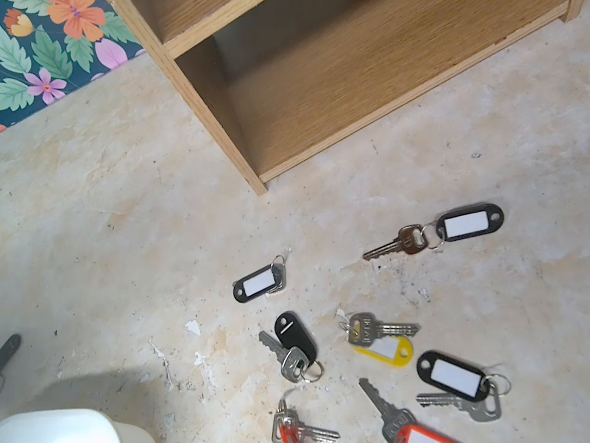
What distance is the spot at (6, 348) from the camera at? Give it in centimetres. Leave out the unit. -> 42.1
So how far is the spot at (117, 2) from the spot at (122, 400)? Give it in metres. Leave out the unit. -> 0.305
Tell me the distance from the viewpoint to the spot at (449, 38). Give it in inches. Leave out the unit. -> 15.4
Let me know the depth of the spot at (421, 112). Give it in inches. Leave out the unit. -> 14.9
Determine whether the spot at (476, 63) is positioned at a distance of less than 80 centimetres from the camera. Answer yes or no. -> yes
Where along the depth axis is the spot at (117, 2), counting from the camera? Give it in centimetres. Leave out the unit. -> 22.6
